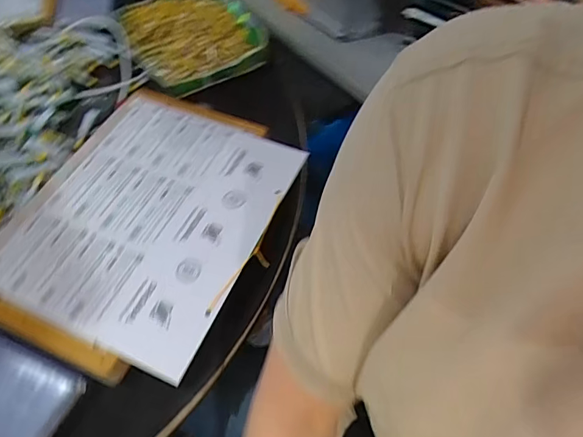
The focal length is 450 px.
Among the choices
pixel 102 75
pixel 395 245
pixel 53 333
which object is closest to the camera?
pixel 395 245

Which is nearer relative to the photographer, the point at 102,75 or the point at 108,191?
the point at 108,191

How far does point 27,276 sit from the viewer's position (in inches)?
19.03

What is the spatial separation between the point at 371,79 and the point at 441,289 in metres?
0.645

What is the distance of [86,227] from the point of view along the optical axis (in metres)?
0.525

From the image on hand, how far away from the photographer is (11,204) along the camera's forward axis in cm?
54.3

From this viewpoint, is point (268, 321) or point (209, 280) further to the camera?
point (268, 321)

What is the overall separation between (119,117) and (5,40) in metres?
0.291

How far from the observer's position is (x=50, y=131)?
0.623 meters

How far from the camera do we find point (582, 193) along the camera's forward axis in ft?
0.536

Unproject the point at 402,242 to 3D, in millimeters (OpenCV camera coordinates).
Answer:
(49, 11, 206)

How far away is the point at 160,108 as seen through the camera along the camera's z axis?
615mm

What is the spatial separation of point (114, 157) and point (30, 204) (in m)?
0.117

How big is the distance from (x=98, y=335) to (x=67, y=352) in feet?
0.113

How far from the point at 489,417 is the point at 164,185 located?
17.69 inches

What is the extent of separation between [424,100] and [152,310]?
1.218 ft

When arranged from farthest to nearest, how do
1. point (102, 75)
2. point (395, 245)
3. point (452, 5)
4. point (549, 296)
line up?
point (102, 75)
point (452, 5)
point (395, 245)
point (549, 296)

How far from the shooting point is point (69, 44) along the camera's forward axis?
2.425ft

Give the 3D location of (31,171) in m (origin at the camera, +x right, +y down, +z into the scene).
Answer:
(-0.340, -0.061, 0.574)

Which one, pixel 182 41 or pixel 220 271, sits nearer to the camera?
pixel 220 271

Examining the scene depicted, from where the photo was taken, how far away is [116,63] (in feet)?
2.296

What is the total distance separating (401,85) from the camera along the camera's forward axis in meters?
0.191

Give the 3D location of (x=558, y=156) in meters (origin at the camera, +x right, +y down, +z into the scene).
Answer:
(0.095, -0.022, 0.168)
